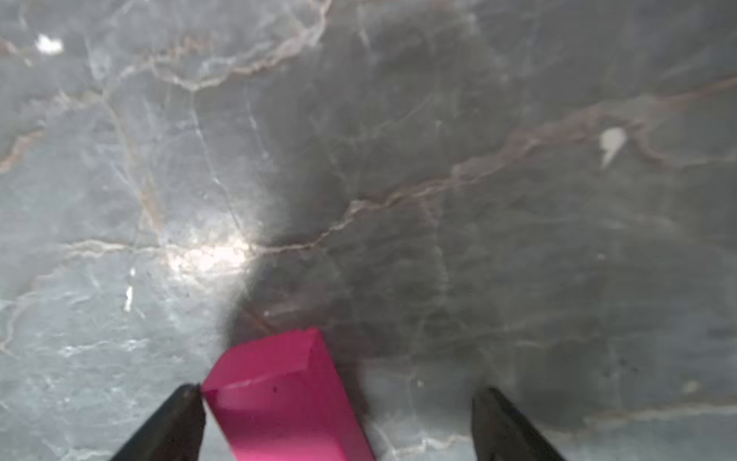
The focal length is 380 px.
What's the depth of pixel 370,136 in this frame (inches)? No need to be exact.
3
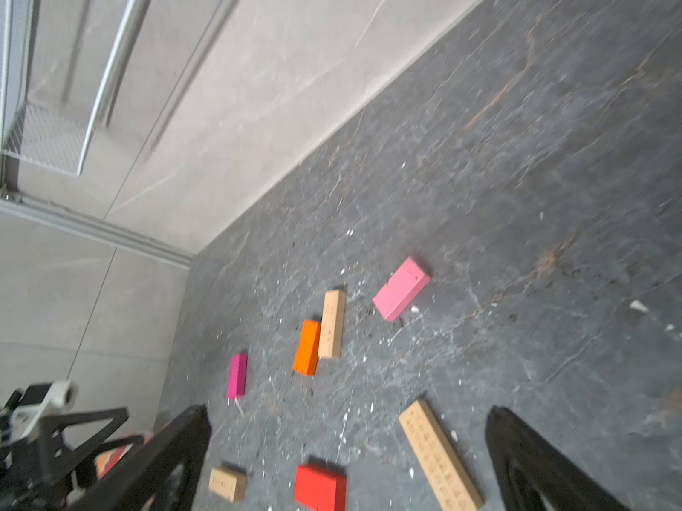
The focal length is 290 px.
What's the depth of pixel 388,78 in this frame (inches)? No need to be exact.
18
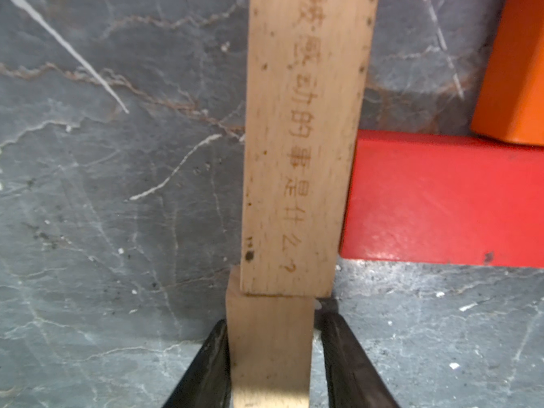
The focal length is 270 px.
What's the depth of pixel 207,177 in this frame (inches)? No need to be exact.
3
